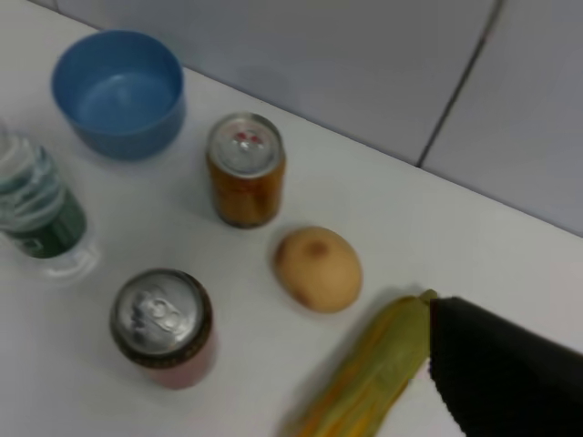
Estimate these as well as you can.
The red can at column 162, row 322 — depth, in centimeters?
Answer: 32.1 cm
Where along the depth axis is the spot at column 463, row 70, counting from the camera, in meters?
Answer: 0.394 m
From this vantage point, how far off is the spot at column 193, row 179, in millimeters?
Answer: 491 mm
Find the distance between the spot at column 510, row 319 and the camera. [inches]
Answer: 17.0 in
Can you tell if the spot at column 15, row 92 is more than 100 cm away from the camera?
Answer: No
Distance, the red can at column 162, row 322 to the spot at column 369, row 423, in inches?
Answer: 5.9 in
